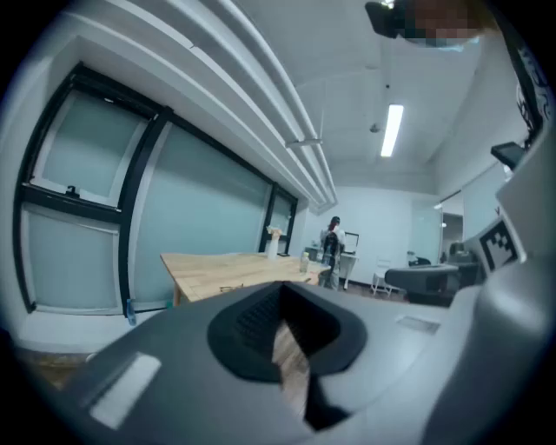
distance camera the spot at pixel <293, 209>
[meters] 2.811 m
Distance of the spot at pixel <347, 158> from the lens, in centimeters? 328.3 cm
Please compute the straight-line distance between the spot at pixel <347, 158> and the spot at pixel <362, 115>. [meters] 1.566 m
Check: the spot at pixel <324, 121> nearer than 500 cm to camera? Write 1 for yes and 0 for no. 1
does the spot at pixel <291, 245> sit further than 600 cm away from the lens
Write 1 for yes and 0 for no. 0
